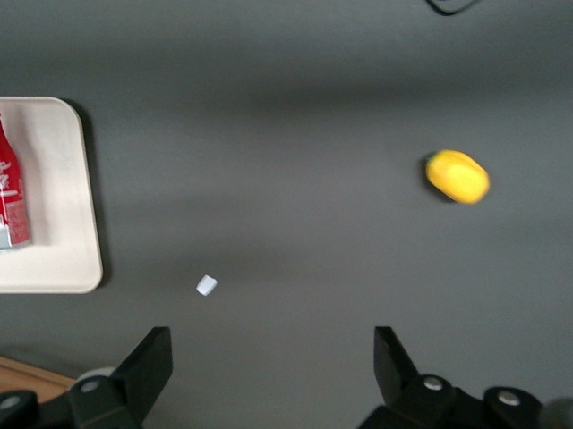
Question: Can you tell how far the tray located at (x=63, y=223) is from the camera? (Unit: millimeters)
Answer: 472 mm.

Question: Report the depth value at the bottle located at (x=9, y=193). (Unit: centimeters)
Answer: 42.2 cm.

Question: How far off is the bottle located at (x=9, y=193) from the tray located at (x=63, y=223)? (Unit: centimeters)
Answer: 7.2 cm.

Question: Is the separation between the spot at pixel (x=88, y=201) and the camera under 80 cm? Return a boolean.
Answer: True

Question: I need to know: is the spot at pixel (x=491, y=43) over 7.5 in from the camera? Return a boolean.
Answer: True

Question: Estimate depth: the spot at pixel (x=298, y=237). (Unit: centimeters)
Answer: 48.1 cm.

